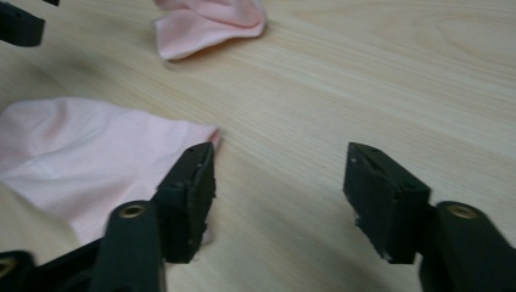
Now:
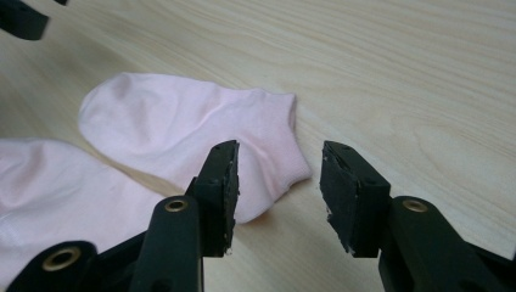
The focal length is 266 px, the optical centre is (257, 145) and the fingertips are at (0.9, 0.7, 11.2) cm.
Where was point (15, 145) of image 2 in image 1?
[40, 104]
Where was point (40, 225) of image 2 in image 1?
[72, 162]
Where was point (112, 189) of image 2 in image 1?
[137, 124]
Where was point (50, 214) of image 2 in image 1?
[80, 152]
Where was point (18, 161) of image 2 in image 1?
[45, 116]
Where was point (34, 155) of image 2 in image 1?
[60, 109]
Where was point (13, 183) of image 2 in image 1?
[43, 134]
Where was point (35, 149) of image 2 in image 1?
[60, 104]
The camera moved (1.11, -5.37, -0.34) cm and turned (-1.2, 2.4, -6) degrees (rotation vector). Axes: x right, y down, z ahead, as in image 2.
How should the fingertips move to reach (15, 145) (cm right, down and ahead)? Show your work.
In image 1: (40, 104)
Lens distortion: small
Corrected for the turn = (40, 104) rotated by (1.2, -2.4, 6) degrees = (26, 73)
Parallax in y = 73 - 145 = -72 px
Pixels from centre = 73 - 145 = -72 px
Depth = (focal length · move down - pixels from centre · move ahead) / parallax = (266 · (-5.37) - (-72) · (-0.34)) / (-72) = (-1428.42 - 24.48) / (-72) = -1452.9 / (-72) = 20.2 cm
Right of the camera ≈ -18.6 cm
Down from the camera ≈ 0.0 cm
Offset = (right, down, depth) - fingertips = (-18.6, 0.0, 20.2) - (0.9, 0.7, 11.2) = (-19.5, -0.7, 9.0) cm
Between the fingers? no
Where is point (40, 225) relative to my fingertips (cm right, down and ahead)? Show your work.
In image 1: (72, 162)
Lens distortion: small
Corrected for the turn = (72, 162) rotated by (1.2, -2.4, 6) degrees = (55, 136)
Parallax in y = 136 - 225 = -89 px
Pixels from centre = 136 - 145 = -9 px
Depth = (focal length · move down - pixels from centre · move ahead) / parallax = (266 · (-5.37) - (-9) · (-0.34)) / (-89) = (-1428.42 - 3.06) / (-89) = -1431.48 / (-89) = 16.1 cm
Right of the camera ≈ -13.3 cm
Down from the camera ≈ 4.9 cm
Offset = (right, down, depth) - fingertips = (-13.3, 4.9, 16.1) - (0.9, 0.7, 11.2) = (-14.2, 4.2, 4.9) cm
Between the fingers? no
